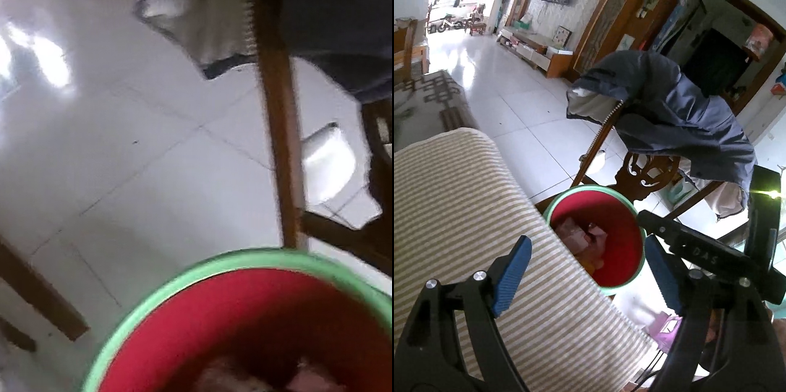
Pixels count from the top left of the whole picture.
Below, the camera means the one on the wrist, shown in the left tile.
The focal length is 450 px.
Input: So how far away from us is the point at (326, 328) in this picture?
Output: The depth is 33.7 centimeters.
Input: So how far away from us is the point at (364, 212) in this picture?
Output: The depth is 114.7 centimeters.
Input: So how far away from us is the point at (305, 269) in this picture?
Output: The depth is 31.0 centimeters.
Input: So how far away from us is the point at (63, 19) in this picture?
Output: The depth is 270.3 centimeters.
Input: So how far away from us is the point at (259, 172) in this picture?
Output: The depth is 132.3 centimeters.
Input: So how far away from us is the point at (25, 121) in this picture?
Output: The depth is 192.6 centimeters.
